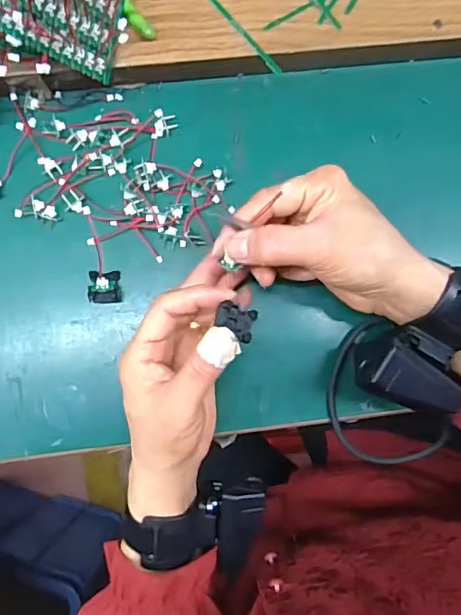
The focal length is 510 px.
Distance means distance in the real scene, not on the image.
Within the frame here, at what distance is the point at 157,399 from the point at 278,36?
0.255 meters

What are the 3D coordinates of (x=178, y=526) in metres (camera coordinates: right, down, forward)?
(-0.034, 0.142, 0.325)

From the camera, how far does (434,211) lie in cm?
37.3

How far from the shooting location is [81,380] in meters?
0.359

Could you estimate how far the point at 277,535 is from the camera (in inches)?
18.54

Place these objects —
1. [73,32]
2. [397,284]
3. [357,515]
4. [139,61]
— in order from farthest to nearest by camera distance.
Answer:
[357,515] → [139,61] → [73,32] → [397,284]

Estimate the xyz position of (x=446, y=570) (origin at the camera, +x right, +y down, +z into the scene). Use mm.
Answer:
(116, 142, 269)

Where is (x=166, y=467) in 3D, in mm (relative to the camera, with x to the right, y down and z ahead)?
(-38, 96, 303)

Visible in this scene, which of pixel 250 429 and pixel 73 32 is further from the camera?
pixel 250 429

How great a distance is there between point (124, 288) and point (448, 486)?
1.091ft

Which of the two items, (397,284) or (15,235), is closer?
(397,284)

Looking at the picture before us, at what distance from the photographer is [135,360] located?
0.297 metres

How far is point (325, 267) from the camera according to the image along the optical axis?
10.92 inches

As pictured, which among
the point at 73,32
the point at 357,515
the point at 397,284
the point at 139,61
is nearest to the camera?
the point at 397,284

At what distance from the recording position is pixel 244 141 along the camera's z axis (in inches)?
14.58

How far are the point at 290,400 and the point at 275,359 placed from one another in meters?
0.032

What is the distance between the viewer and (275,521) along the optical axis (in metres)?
0.476

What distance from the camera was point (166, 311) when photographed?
0.980ft

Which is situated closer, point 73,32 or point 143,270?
point 73,32

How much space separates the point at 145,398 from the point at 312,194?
152 mm

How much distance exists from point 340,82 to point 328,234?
15.8 centimetres

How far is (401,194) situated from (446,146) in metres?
0.048

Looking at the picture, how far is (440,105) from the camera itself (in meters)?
0.373
